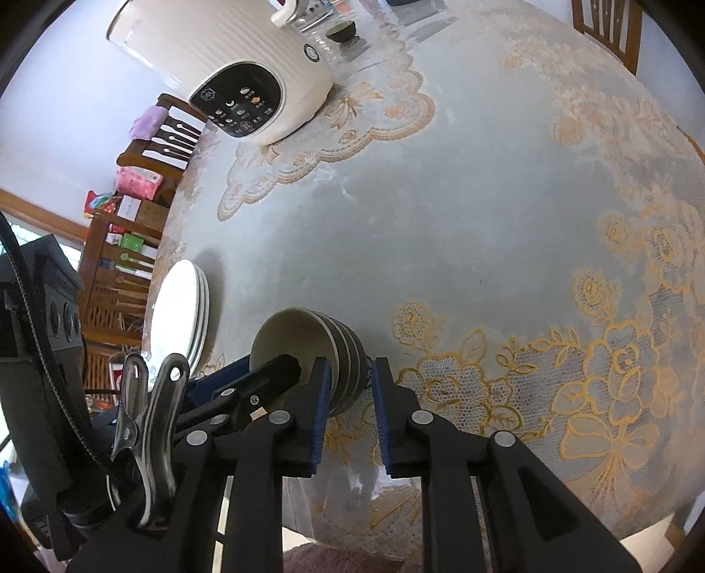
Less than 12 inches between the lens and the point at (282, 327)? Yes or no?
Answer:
yes
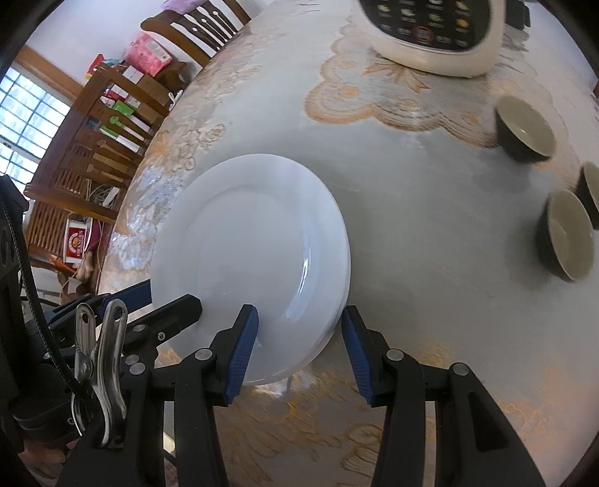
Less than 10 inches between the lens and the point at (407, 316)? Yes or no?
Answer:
yes
